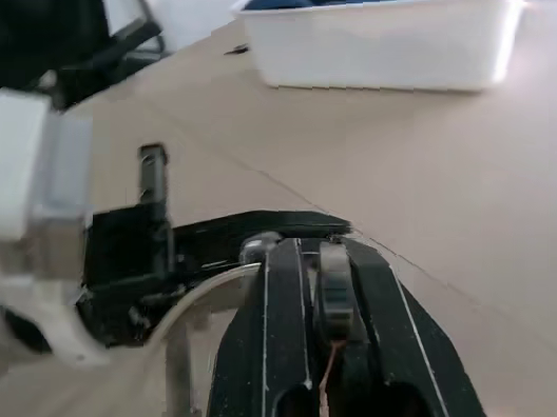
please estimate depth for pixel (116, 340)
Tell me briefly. Estimated at 16.3 centimetres.
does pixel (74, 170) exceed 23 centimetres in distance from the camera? No.
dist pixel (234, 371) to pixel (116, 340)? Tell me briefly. Roughly 12.1 centimetres in a straight line.
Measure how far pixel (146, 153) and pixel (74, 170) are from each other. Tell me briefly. About 7.1 centimetres, straight-line.
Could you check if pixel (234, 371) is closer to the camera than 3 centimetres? No.
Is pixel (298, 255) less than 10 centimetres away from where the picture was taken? Yes.
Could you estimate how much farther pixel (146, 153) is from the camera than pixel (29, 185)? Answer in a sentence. Pixel (146, 153) is 8.8 centimetres farther back.
